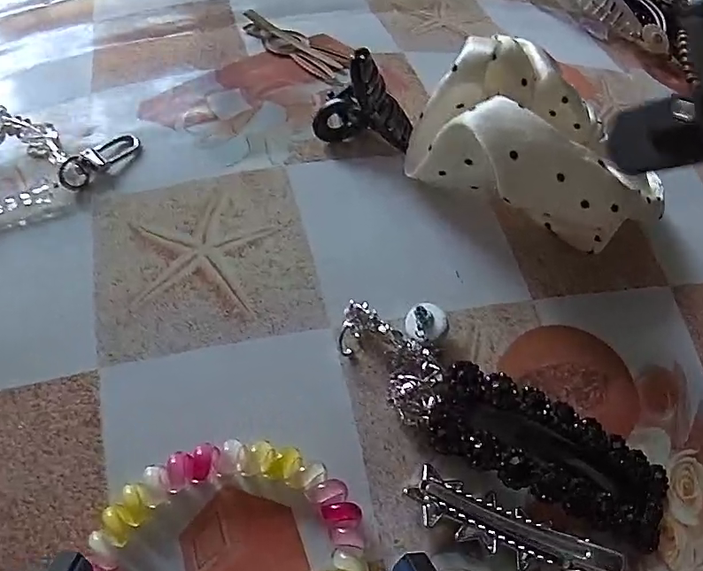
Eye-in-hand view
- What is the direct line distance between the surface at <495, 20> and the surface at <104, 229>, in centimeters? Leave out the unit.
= 22.5
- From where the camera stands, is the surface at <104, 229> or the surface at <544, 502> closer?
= surface at <544, 502>
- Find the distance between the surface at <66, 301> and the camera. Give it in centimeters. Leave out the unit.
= 14.8
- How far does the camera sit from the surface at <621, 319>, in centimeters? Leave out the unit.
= 17.2
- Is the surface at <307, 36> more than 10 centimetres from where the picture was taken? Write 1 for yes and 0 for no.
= 1
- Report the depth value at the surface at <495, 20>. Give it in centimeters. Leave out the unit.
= 26.3
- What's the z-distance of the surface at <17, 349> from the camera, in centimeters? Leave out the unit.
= 13.8
